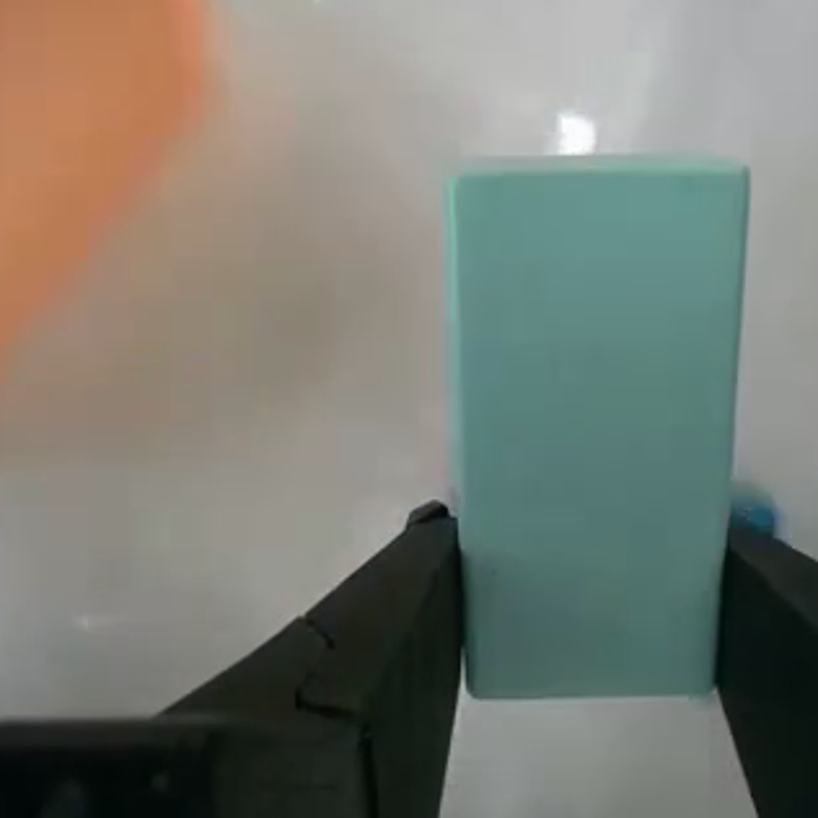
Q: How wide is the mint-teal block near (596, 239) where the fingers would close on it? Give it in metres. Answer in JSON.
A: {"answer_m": 0.027}
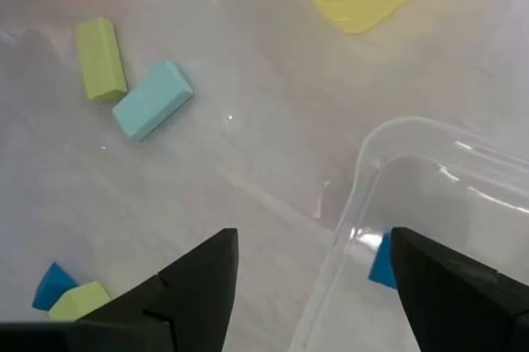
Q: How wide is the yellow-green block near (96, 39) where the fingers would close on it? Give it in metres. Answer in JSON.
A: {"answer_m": 0.032}
